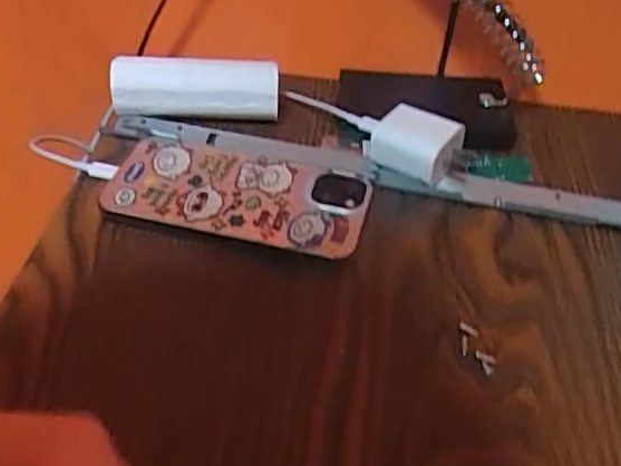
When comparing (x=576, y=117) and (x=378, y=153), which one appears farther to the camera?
(x=576, y=117)

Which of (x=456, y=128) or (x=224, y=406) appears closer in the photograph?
(x=224, y=406)

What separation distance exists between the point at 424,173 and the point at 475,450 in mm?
159

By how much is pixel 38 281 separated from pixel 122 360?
7.2 cm

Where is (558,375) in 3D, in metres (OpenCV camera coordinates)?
(0.116, 0.067, 0.310)

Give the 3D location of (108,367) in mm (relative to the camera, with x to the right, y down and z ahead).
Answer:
(-92, 61, 303)

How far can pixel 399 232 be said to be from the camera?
0.365 meters

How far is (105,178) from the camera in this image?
388 millimetres

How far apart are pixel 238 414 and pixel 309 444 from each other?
0.034m

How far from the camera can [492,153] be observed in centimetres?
40.5

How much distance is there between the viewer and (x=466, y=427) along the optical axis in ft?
0.945

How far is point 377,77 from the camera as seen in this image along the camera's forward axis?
463 mm

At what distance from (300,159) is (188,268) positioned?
0.328 ft

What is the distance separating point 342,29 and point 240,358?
299mm

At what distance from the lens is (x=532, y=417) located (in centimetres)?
29.4

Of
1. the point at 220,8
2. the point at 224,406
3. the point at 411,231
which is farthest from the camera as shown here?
the point at 220,8

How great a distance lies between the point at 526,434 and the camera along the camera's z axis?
0.946 ft

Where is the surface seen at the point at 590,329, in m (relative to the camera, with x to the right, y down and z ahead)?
(0.139, 0.048, 0.329)

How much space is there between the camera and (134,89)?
415 mm

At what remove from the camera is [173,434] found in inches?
10.98

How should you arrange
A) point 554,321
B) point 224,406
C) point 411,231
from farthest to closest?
point 411,231
point 554,321
point 224,406

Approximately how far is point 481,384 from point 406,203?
0.408ft

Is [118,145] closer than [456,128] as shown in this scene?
No
